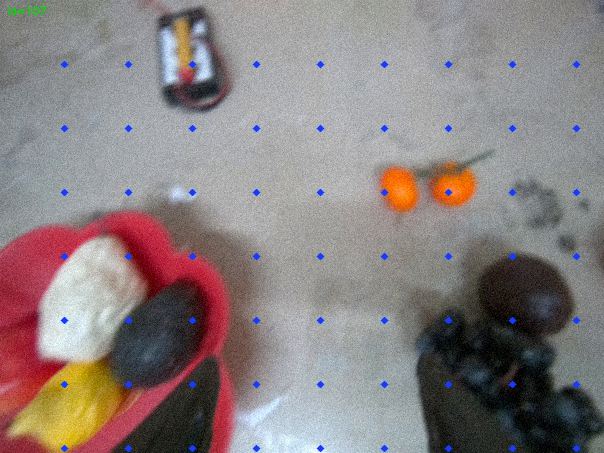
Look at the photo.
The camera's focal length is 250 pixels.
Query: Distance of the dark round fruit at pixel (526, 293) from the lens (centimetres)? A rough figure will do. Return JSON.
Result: {"result_cm": 18}
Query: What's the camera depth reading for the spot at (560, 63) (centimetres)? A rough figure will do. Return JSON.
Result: {"result_cm": 31}
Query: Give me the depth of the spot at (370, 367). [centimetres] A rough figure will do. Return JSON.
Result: {"result_cm": 22}
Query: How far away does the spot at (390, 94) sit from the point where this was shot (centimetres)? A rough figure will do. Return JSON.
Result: {"result_cm": 31}
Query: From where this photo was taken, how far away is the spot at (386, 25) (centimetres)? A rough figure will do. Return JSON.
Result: {"result_cm": 35}
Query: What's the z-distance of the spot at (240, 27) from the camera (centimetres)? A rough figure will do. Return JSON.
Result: {"result_cm": 37}
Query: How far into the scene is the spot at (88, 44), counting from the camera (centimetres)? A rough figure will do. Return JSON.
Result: {"result_cm": 38}
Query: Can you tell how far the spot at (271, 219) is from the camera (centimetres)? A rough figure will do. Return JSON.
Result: {"result_cm": 27}
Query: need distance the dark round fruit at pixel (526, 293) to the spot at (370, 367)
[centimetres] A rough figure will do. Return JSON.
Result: {"result_cm": 13}
